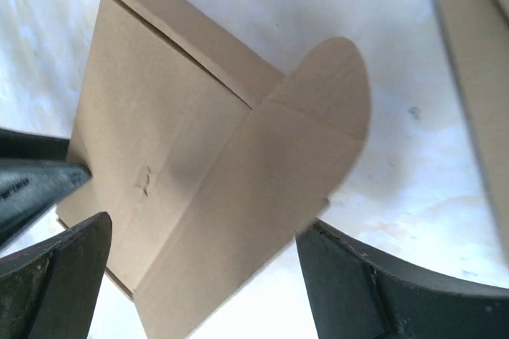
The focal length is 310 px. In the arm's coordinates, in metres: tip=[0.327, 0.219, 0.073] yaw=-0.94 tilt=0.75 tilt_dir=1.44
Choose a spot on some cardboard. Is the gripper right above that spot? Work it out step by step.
Cardboard: pixel (218, 173)
Spot straight below the gripper: (202, 217)
Error right in the image ~ 0.008 m
Error up in the image ~ 0.024 m
Image right, in the arm's axes = (cos(yaw), sin(yaw)) = (cos(-0.94), sin(-0.94)) = (0.590, -0.808)
Image up, in the arm's axes = (-sin(yaw), cos(yaw)) = (0.808, 0.590)
Move = error right * image right + error up * image up = 0.008 * (0.590, -0.808) + 0.024 * (0.808, 0.590) = (0.024, 0.008) m
Goal = tip + move = (0.327, 0.219) + (0.024, 0.008) = (0.351, 0.227) m
Distance to move = sqrt(0.024**2 + 0.008**2) = 0.025 m
Lined up (within 0.02 m)? 0.025 >= 0.02, so no
